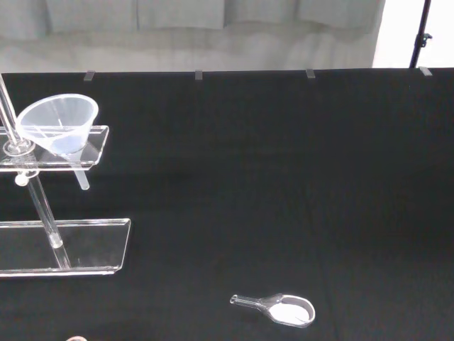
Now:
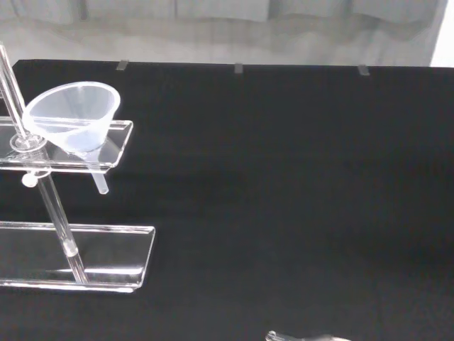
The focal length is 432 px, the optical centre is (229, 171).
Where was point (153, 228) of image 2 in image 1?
[129, 219]
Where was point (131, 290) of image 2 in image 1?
[112, 272]
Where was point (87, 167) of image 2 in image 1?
[70, 166]
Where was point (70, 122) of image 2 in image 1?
[56, 129]
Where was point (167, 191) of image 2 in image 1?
[140, 187]
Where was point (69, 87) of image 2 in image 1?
[52, 99]
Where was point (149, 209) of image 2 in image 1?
[124, 204]
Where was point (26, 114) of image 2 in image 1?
[18, 123]
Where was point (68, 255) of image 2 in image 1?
[54, 246]
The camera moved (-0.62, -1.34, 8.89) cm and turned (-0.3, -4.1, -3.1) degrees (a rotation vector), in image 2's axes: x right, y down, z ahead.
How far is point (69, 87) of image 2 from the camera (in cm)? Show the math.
In image 1: (52, 99)
Lens distortion: small
With the camera's turn undone = (52, 99) rotated by (0.3, 4.1, 3.1) degrees = (91, 90)
Parallax in x = 91 - 69 = 22 px
Pixels from centre = 91 - 229 = -138 px
Depth = (focal length * move right - pixels from centre * move ahead) / parallax = (432 * (-0.62) - (-138) * 8.89) / 22 = (-267.84 - (-1226.82)) / 22 = 958.98 / 22 = 43.6 cm
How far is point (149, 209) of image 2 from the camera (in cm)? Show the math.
In image 1: (124, 204)
Lens distortion: small
With the camera's turn undone = (124, 204) rotated by (0.3, 4.1, 3.1) degrees = (155, 196)
Parallax in y = 196 - 209 = -13 px
Pixels from centre = 196 - 171 = 25 px
Depth = (focal length * move down - pixels from centre * move ahead) / parallax = (432 * (-1.34) - 25 * 8.89) / (-13) = (-578.88 - 222.25) / (-13) = -801.13 / (-13) = 61.6 cm
